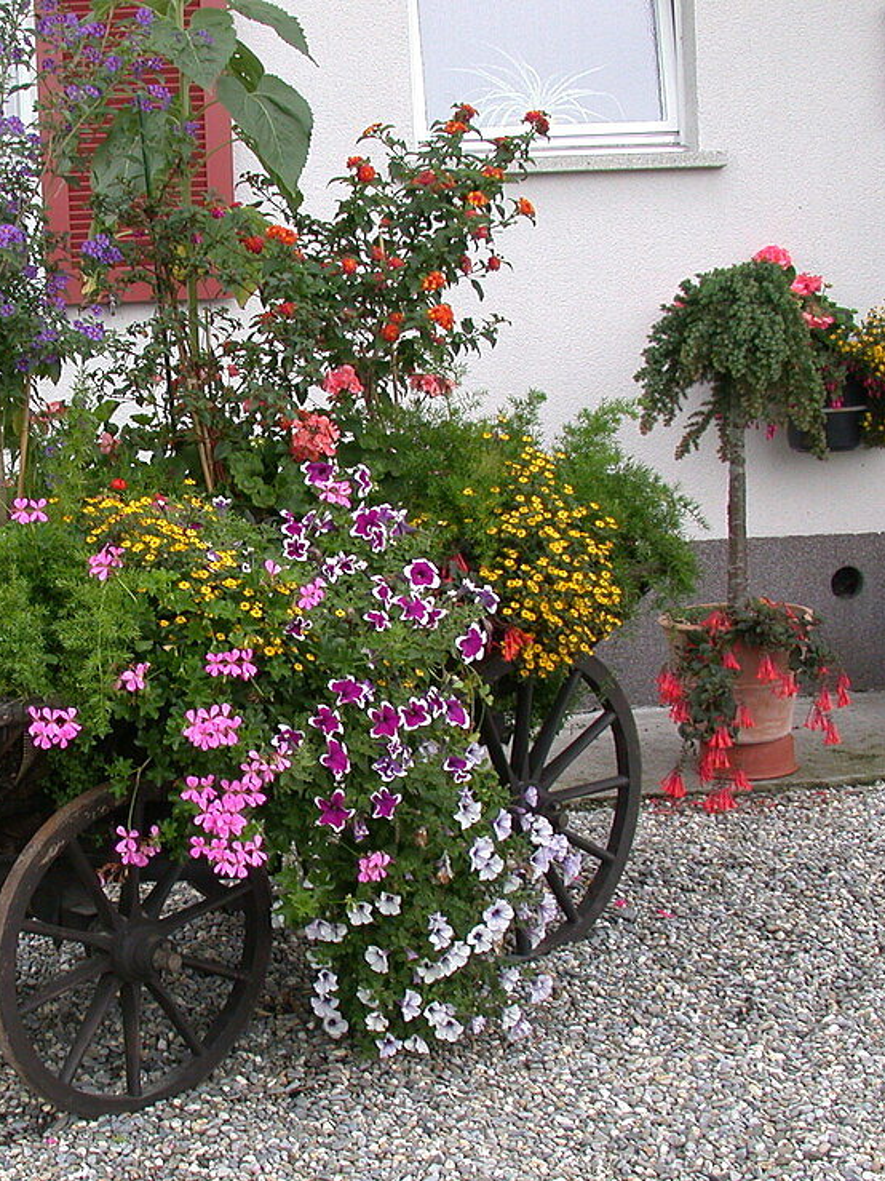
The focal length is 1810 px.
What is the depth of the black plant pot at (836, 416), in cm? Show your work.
Edges: (790, 446), (862, 387)
Real size ≈ 33.8 cm
Size in pixels = sqrt((862 - 790)^2 + (446 - 387)^2) = 93 px
Depth = focal length * real size / size in pixels = 1810 * 33.8 / 93 = 657.8 cm
